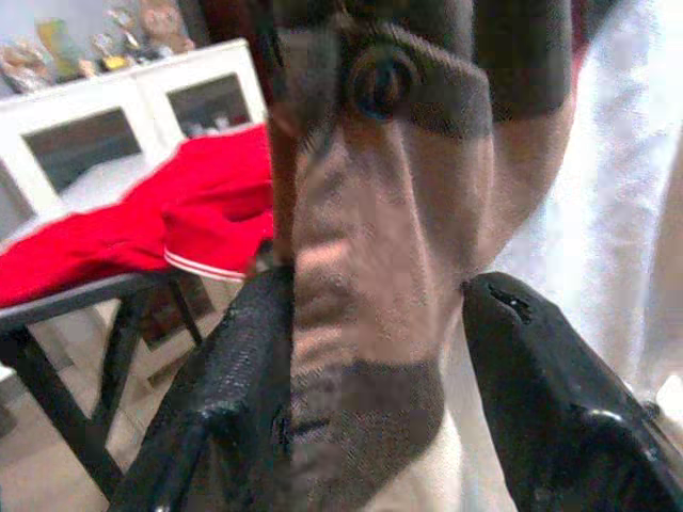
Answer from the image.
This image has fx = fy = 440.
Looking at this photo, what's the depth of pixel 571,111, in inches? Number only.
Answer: 3.9
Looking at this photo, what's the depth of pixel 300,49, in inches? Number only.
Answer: 2.6
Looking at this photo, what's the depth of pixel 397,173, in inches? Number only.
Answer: 2.9
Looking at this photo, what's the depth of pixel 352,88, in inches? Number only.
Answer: 2.7
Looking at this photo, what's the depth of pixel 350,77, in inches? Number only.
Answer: 2.7
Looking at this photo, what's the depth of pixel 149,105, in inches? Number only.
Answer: 42.6
